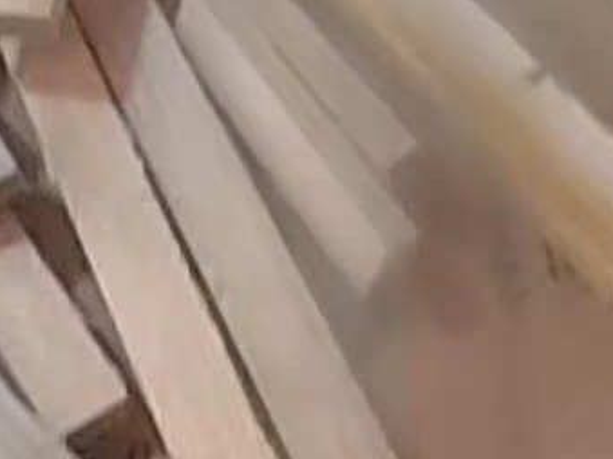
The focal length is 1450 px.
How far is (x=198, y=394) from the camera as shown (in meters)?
0.565

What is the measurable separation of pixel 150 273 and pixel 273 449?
91mm

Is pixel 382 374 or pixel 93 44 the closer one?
pixel 382 374

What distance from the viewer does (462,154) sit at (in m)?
0.596

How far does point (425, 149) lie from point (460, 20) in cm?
6.8

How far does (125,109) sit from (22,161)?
4.9cm

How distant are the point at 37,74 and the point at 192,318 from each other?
0.456 ft

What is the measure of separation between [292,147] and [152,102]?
6.8cm

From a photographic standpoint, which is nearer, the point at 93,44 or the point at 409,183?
the point at 409,183

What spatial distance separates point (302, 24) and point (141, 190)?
0.102 metres

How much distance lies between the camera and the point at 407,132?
594 mm

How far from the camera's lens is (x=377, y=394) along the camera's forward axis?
57.0 cm

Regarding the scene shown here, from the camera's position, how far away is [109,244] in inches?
23.67

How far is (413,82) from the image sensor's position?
1.990 feet

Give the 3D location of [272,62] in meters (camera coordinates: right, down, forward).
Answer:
(-0.015, -0.073, 0.631)

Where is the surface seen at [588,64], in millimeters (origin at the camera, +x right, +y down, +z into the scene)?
(129, -76, 656)

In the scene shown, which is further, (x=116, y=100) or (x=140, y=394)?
(x=116, y=100)

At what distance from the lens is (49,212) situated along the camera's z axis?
2.001 feet

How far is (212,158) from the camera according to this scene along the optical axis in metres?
0.617

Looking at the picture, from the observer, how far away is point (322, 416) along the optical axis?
1.845 ft

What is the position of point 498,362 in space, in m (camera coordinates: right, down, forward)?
(0.078, 0.054, 0.584)
